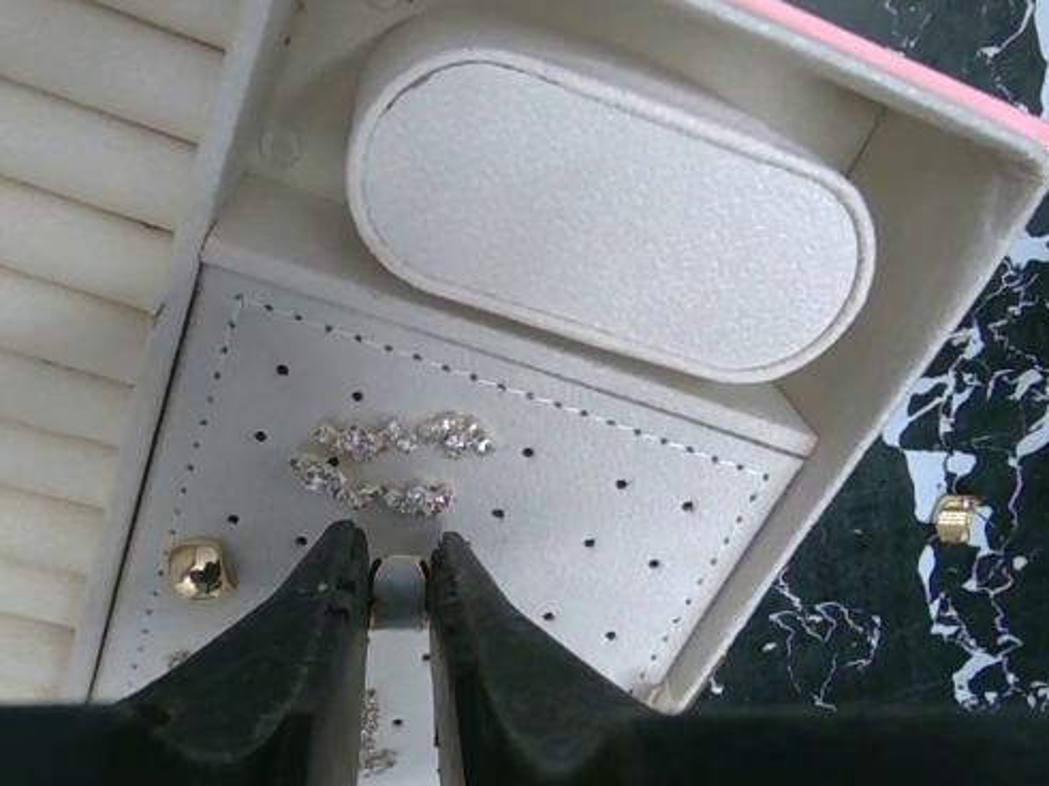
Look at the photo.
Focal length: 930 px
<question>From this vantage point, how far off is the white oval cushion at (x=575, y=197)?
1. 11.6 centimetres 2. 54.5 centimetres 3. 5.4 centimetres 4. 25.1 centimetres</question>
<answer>1. 11.6 centimetres</answer>
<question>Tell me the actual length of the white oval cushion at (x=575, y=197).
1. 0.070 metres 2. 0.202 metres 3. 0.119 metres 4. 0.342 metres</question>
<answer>1. 0.070 metres</answer>
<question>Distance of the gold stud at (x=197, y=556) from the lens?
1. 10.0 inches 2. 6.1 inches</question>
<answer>2. 6.1 inches</answer>
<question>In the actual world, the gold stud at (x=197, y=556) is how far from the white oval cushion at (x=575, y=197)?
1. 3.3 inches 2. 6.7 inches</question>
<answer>1. 3.3 inches</answer>
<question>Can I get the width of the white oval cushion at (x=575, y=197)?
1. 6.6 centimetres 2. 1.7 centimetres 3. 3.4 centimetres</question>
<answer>3. 3.4 centimetres</answer>
